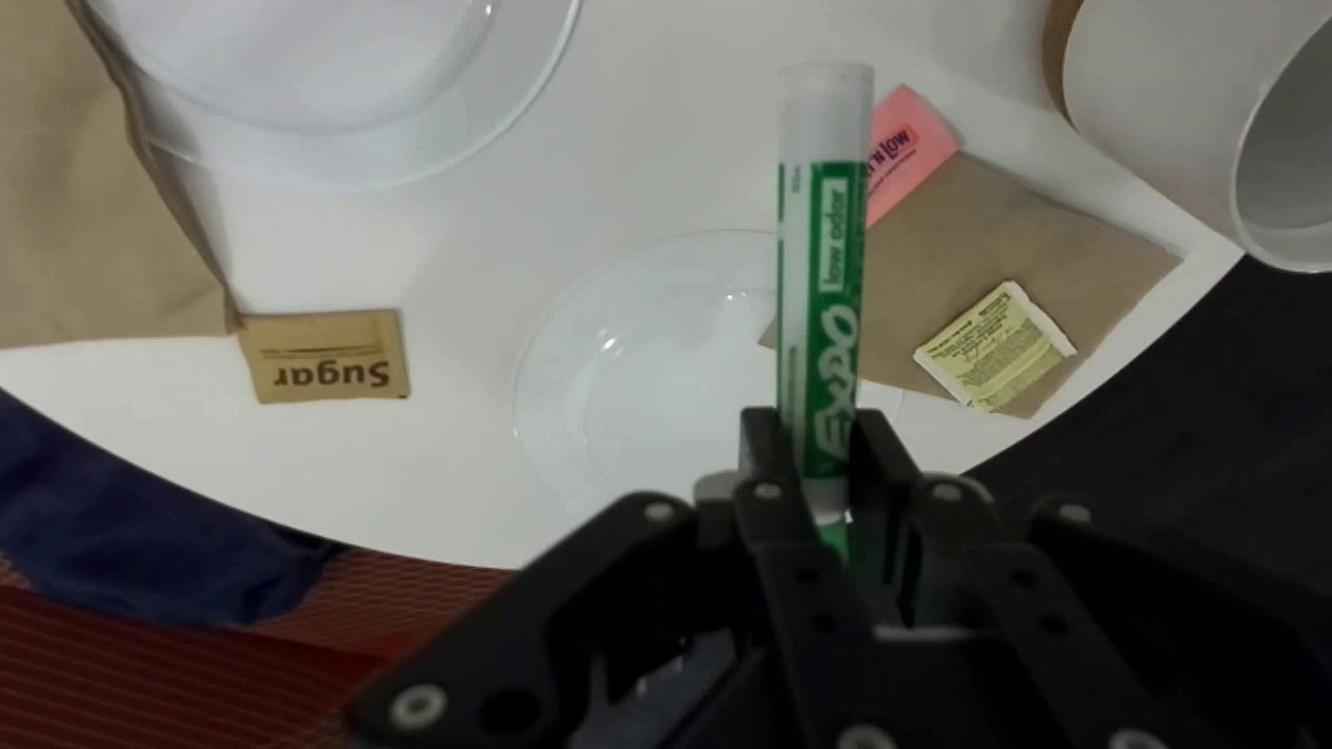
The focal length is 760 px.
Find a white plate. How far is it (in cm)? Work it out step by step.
Location: (312, 92)
Edges: (146, 94), (537, 94)
Apparent span = 537 − 146 = 391 px
True span ≈ 12.6 cm
Depth = focal length × true span ÷ apparent span = 760 × 12.6 ÷ 391 = 24.5 cm
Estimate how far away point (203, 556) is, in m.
0.67
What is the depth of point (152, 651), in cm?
71.1
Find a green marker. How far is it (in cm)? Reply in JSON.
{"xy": [825, 89], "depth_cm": 13.3}
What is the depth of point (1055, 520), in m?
0.12
